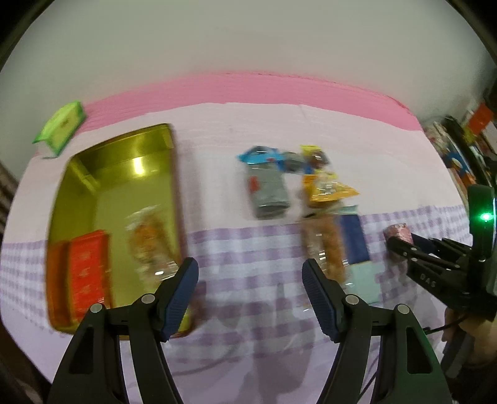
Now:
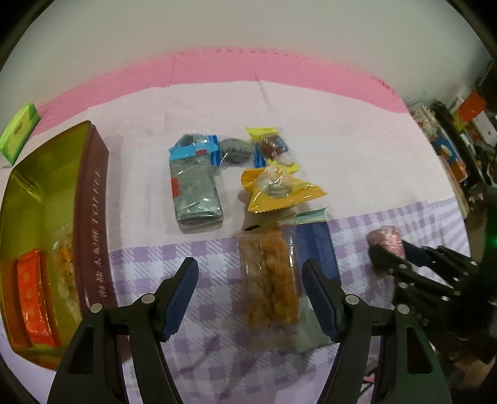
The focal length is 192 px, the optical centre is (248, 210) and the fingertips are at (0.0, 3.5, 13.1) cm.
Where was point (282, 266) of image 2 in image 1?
[334, 241]
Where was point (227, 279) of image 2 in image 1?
[291, 253]
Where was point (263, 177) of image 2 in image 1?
[317, 180]
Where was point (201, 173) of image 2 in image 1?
[273, 175]
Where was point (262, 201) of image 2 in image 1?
[318, 196]
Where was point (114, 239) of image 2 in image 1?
[194, 223]
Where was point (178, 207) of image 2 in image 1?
[259, 198]
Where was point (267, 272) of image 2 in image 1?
[323, 245]
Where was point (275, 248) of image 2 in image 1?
[329, 228]
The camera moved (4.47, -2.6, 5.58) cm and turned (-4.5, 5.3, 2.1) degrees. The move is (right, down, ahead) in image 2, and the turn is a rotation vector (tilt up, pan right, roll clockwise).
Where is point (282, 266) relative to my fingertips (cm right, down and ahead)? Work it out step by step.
Same point in image 1: (334, 241)
Lens distortion: small
Without the rotation = (334, 241) rotated by (4.5, -5.3, -2.1) degrees = (314, 222)
Shift in y = 222 - 266 = -44 px
Pixels from centre = 222 - 210 = 12 px
Depth = (focal length · move down - pixels from centre · move ahead) / shift = (192 · (-2.6) - 12 · 5.58) / (-44) = (-499.2 - 66.96) / (-44) = -566.16 / (-44) = 12.9 cm
Right of the camera ≈ 2.4 cm
Down from the camera ≈ 3.9 cm
Offset = (right, down, depth) - fingertips = (2.4, 3.9, 12.9) - (0.0, 3.5, 13.1) = (2.4, 0.4, -0.2) cm
Between the fingers? maybe
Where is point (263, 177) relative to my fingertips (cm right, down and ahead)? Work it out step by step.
Same point in image 1: (317, 180)
Lens distortion: too large to triangulate
Depth by eye ≈ 14.5 cm
Right of the camera = (x - centre x) · depth / focal length = (263 - 248) · 14.5 / 192 = 1.1 cm
Down from the camera = (y - centre y) · depth / focal length = (177 - 210) · 14.5 / 192 = -2.5 cm
Offset = (right, down, depth) - fingertips = (1.1, -2.5, 14.5) - (0.0, 3.5, 13.1) = (1.1, -6.0, 1.4) cm
Between the fingers? no
